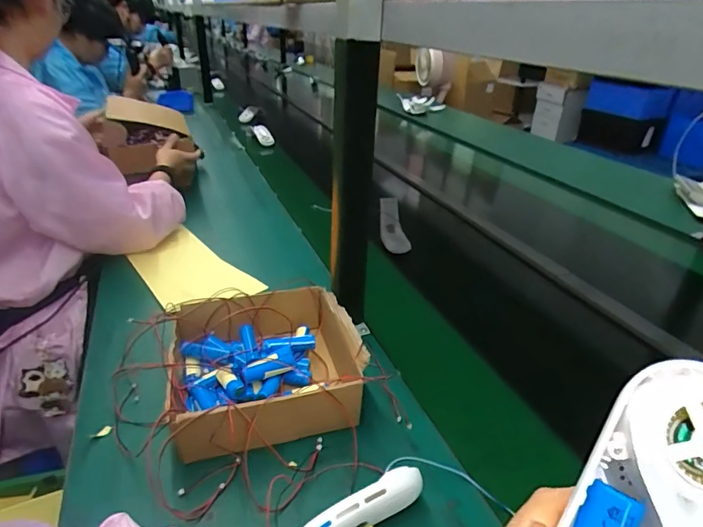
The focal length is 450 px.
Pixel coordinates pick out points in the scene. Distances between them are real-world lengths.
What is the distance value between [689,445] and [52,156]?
2.607 feet

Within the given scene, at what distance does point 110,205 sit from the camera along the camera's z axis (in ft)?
2.528

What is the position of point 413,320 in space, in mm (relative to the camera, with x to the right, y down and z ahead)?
(125, 114, 913)

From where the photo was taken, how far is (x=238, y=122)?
191.1cm

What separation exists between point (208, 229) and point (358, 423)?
2.735 ft

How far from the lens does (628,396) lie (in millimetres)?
177

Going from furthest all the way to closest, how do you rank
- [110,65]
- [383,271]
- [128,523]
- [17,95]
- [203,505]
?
[110,65]
[383,271]
[17,95]
[203,505]
[128,523]

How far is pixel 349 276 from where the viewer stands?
29.69 inches

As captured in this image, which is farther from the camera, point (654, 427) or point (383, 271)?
point (383, 271)

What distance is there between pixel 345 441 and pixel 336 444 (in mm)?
13

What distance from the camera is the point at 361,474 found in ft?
1.560

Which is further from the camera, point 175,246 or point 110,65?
point 110,65

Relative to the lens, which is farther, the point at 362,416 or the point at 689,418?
the point at 362,416

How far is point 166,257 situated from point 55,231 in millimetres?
190

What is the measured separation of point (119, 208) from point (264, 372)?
43.8 centimetres

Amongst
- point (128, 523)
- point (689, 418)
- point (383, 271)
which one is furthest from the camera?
point (383, 271)

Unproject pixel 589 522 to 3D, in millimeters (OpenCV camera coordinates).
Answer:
(87, 94, 165)

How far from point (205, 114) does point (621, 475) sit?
6.307 ft

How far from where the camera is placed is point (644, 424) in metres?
0.168

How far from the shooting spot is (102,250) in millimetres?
805

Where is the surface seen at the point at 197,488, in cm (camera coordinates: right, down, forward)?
(-15.2, 22.3, 44.9)

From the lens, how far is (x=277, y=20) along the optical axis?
3.342 ft

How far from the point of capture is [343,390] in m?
0.494
